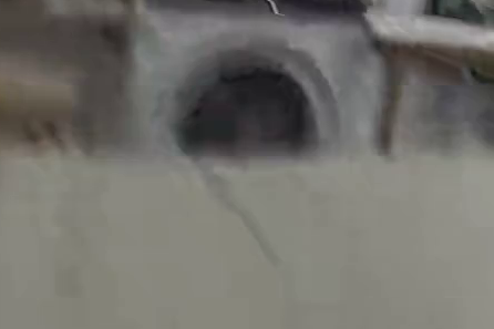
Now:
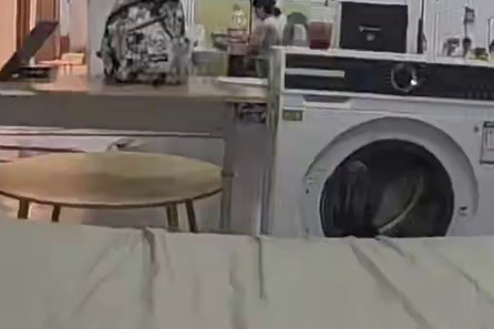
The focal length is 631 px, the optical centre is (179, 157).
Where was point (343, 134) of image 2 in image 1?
[205, 57]
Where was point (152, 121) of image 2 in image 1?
[12, 44]
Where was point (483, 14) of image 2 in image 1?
out of view
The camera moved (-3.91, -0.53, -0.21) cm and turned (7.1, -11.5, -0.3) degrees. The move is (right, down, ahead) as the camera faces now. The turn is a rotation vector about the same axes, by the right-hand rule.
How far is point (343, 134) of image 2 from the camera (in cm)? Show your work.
In image 1: (205, 57)
Lens distortion: small
Without the rotation = (205, 57) rotated by (-7.1, 11.5, 0.3) degrees = (334, 135)
Parallax in x = 334 - 343 = -9 px, too small to triangulate
Estimated depth: about 148.7 cm
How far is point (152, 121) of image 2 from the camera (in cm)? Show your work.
In image 1: (12, 44)
Lens distortion: too large to triangulate
Estimated depth: about 165.3 cm
